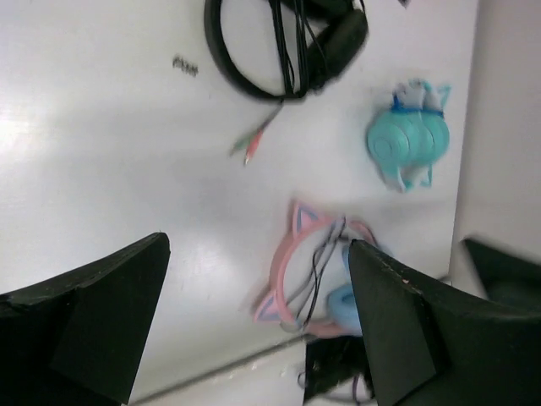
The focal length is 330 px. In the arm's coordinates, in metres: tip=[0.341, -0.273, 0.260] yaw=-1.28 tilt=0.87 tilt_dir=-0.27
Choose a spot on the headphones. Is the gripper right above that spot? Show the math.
Headphones: pixel (232, 68)
Going straight down, the gripper lands at: (141, 184)
Gap right in the image ~ 0.100 m
Gap up in the image ~ 0.127 m
Image right, in the arm's axes = (cos(yaw), sin(yaw)) = (cos(-1.28), sin(-1.28)) = (0.287, -0.958)
Image up, in the arm's axes = (-sin(yaw), cos(yaw)) = (0.958, 0.287)
Move = gap right * image right + gap up * image up = 0.100 * (0.287, -0.958) + 0.127 * (0.958, 0.287) = (0.150, -0.059) m
New position = tip + move = (0.341, -0.273) + (0.150, -0.059) = (0.491, -0.332) m
Distance to move = sqrt(0.150**2 + (-0.059)**2) = 0.161 m
Lined up (within 0.02 m)? 0.161 >= 0.02, so no
